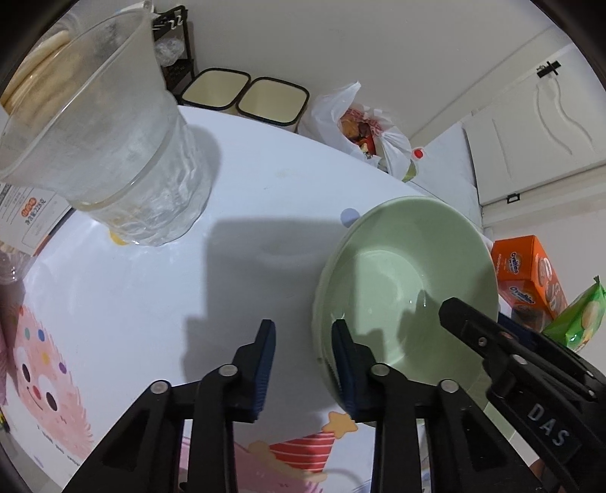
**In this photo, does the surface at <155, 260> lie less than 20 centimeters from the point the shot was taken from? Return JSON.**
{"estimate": true}

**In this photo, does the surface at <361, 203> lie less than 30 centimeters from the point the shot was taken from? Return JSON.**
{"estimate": true}

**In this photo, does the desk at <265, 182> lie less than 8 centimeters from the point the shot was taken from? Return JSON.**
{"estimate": false}

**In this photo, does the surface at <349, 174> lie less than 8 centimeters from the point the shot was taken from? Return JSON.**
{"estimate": false}

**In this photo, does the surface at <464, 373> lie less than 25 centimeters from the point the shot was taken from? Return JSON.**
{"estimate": true}

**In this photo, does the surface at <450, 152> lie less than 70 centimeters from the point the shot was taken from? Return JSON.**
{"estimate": false}

